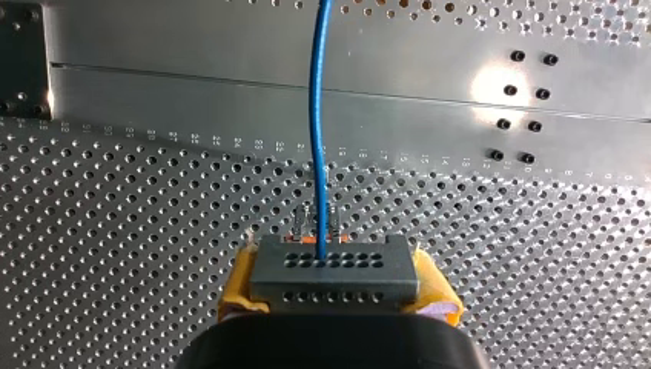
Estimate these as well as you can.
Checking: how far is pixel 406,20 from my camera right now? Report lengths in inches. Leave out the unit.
16.0

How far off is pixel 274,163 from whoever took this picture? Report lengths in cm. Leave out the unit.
44.3

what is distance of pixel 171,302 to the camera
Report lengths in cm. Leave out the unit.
48.6

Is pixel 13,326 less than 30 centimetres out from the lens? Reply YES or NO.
NO

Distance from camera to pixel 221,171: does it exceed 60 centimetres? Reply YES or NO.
NO

